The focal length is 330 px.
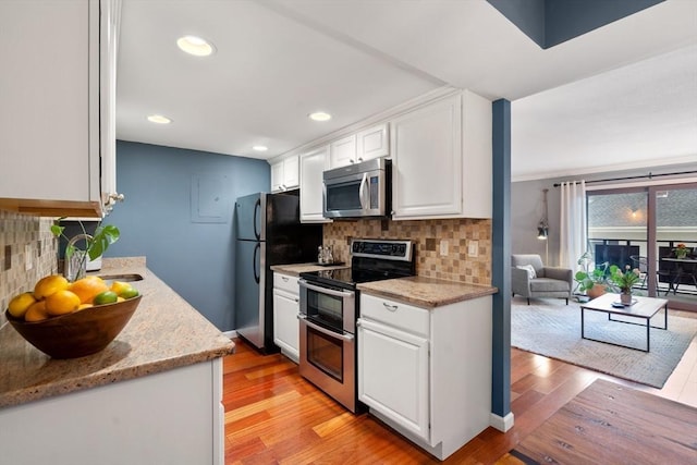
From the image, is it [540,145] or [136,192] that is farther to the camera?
[540,145]

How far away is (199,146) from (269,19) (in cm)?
251

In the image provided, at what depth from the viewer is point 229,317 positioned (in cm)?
397

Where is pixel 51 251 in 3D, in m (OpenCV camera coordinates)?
(-1.99, 0.12, 2.22)

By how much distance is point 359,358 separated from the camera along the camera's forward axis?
7.36ft

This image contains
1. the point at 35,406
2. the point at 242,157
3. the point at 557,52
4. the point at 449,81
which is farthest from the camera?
the point at 242,157

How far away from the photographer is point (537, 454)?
6.00 feet

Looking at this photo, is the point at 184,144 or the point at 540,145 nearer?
the point at 184,144

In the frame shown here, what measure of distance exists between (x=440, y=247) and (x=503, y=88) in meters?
1.12

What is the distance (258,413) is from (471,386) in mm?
1459

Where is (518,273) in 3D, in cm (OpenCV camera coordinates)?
(282, 68, 548)

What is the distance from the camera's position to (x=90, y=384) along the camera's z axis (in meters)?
0.80

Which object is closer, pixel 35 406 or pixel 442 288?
pixel 35 406

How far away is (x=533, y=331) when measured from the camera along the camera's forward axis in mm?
4082

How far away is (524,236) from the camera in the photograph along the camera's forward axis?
6.99 meters

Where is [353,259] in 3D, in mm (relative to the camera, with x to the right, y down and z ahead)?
(47, 259, 3152)

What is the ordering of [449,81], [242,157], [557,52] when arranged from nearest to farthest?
[557,52], [449,81], [242,157]

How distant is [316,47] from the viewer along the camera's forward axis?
5.40ft

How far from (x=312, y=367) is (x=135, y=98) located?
2.38 m

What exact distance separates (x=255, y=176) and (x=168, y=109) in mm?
1692

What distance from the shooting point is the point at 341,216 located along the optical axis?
9.25 ft

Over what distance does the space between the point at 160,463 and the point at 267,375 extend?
6.99 feet

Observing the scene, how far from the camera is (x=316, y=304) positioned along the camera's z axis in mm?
2662
